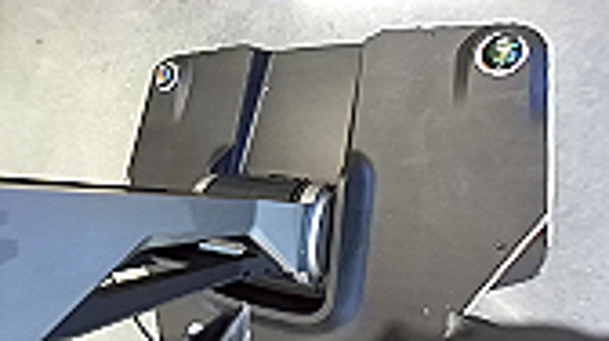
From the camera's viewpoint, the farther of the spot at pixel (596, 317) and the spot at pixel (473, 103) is the spot at pixel (596, 317).
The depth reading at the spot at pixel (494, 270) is 35cm.
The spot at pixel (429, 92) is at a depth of 42cm.
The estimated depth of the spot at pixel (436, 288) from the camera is 37cm.
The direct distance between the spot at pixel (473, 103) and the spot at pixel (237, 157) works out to 35cm.
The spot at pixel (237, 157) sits 54cm from the camera.
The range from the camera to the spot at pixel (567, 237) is 57cm.
